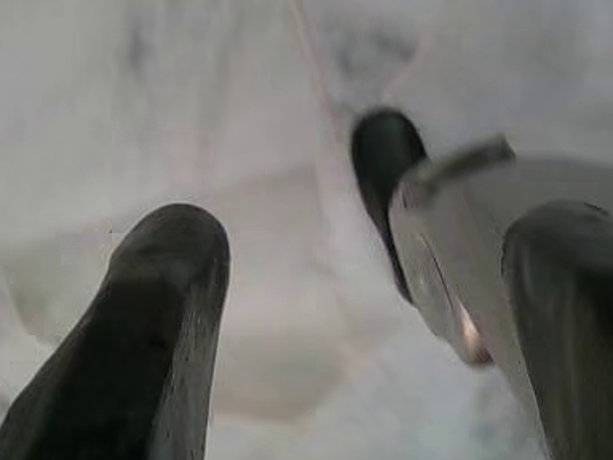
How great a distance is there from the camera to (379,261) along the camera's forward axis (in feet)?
2.064

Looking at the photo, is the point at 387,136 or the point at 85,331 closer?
the point at 85,331

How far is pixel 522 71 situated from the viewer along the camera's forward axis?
1.928 feet

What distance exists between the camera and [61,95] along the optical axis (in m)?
0.607

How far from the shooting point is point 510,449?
2.193 feet

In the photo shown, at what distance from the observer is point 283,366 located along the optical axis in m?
0.662

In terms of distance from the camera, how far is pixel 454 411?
660 mm

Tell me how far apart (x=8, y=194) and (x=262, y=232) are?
0.254 m

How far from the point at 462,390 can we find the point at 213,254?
0.604m

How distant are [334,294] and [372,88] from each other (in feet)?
0.667

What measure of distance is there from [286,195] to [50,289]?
26.2cm

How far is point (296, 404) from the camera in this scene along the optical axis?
669 millimetres

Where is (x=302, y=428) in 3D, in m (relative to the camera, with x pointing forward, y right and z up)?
(0.676, -0.004, -0.205)

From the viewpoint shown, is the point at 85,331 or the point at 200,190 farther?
the point at 200,190

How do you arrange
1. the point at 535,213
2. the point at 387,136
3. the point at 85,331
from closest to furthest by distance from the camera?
the point at 85,331
the point at 535,213
the point at 387,136

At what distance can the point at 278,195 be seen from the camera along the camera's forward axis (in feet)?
2.039

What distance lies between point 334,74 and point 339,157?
0.077 m

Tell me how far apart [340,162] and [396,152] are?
5.7cm

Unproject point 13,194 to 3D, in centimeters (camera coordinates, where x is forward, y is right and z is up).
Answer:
(63.5, -28.9, 3.6)

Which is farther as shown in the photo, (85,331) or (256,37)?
(256,37)

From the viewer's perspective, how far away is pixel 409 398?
0.658 meters

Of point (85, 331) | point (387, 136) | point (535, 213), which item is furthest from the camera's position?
point (387, 136)

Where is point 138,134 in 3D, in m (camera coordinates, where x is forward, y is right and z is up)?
(0.614, -0.161, 0.092)
